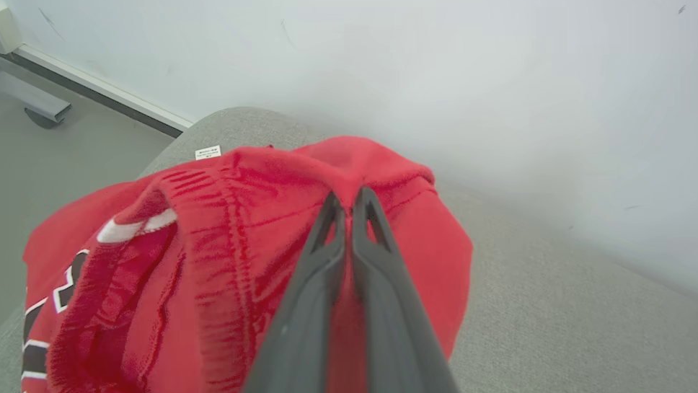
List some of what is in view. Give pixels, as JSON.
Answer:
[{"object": "red garment", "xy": [222, 253]}]

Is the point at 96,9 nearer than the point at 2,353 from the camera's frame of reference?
No

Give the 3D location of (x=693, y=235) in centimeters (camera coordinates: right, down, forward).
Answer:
(55.0, 6.3, 54.0)

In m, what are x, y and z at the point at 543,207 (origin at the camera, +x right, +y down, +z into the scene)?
(0.319, 0.018, 0.572)

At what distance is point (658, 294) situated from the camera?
0.445m

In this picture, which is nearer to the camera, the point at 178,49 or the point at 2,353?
the point at 2,353

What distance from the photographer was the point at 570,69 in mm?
411

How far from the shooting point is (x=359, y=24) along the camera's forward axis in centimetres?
43.2

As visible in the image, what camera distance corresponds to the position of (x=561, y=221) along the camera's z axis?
0.583 metres

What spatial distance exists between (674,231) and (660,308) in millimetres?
194

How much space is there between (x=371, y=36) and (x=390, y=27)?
0.086 feet

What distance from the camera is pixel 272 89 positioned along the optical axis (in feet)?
1.739

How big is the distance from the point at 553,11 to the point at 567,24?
0.022 m

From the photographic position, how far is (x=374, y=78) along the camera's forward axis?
47.8 cm

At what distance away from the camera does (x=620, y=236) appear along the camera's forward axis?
0.577 meters

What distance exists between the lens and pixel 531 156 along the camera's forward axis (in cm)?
50.8

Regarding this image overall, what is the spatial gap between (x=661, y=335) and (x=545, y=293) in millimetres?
159

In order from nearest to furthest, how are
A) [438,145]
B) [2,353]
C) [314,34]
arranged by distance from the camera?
[2,353], [314,34], [438,145]
